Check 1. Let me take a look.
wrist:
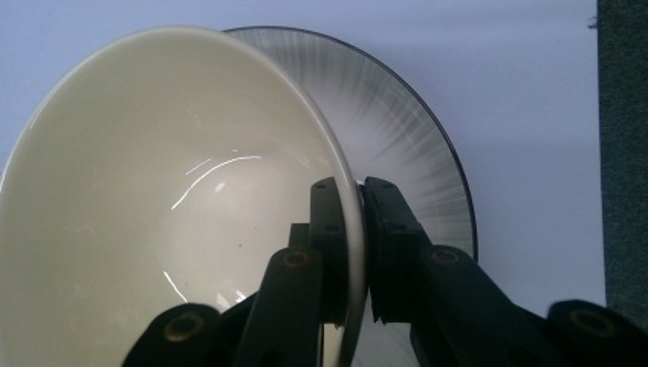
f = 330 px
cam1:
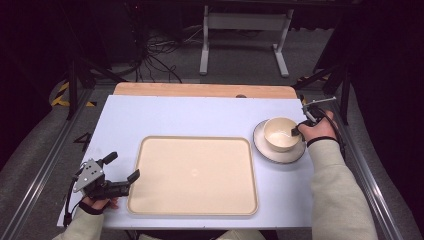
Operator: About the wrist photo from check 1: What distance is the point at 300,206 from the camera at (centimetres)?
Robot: 16.3 cm.
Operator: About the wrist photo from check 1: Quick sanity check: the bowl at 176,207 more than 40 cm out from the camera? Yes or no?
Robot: No.
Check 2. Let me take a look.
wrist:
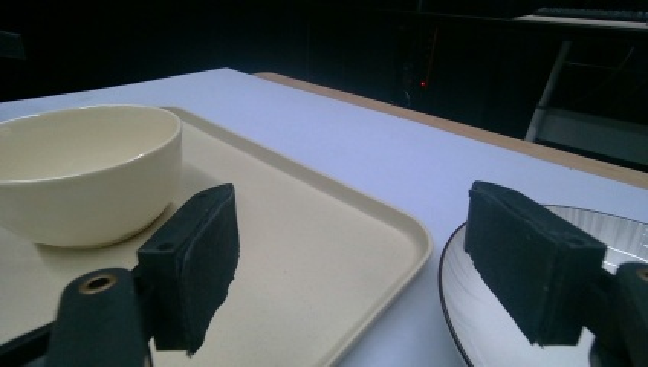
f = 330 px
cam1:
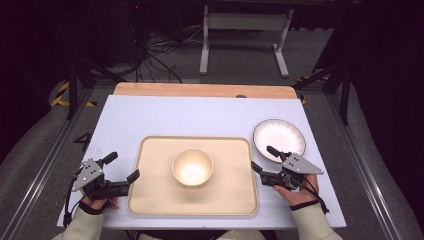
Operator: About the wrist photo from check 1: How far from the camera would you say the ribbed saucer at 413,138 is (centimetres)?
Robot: 13.1 cm.
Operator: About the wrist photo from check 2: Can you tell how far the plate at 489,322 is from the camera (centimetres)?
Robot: 16.6 cm.
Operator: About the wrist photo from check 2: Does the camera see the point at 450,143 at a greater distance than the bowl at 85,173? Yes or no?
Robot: Yes.
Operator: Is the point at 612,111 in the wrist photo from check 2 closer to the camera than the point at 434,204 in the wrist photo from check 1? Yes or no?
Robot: No.
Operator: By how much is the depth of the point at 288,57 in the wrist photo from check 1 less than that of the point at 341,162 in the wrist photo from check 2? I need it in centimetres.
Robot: 18.2 cm.
